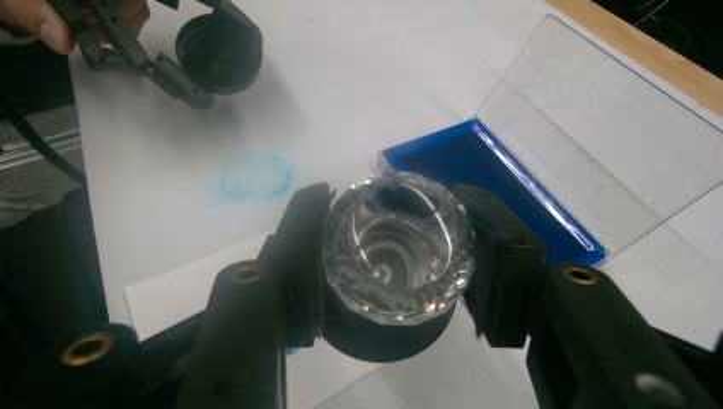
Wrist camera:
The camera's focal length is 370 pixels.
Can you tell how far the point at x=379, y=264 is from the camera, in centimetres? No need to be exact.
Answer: 9 centimetres.
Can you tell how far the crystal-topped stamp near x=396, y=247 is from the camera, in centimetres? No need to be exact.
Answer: 9 centimetres.
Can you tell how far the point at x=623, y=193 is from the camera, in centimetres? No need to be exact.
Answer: 27 centimetres.
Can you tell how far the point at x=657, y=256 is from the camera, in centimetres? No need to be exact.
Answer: 24 centimetres.
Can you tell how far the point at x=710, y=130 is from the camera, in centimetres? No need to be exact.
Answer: 19 centimetres.
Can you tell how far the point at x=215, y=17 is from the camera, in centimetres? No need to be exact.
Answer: 24 centimetres.
